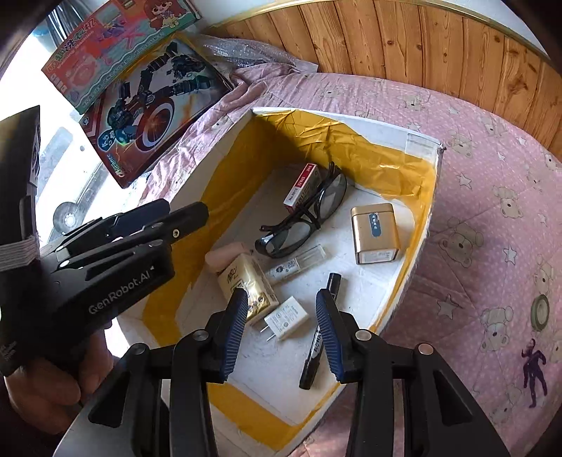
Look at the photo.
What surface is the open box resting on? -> It is resting on a pink cloth patterned with bears and stars.
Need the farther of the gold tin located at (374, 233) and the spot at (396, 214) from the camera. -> the spot at (396, 214)
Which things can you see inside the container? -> I can see dark glasses, a small red and white box, a gold and black block-shaped item, a white plug, a black pen-like item, a clear tube-like item, a tan printed item and a small pinkish item.
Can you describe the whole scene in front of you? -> I see an open white box lined with yellow tape around its inner walls, holding dark glasses, a white plug, a black pen-like item and several other small things. It rests on a pink patterned cloth, with wood panelling behind it and colourful boxes at the upper left. Black gripper parts are visible at the left and bottom of my view.
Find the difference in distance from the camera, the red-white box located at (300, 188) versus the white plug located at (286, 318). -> 4.1 centimetres
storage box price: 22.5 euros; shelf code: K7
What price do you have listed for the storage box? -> The storage box is listed at 22.5 euros.
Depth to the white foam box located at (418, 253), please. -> 10.8 centimetres
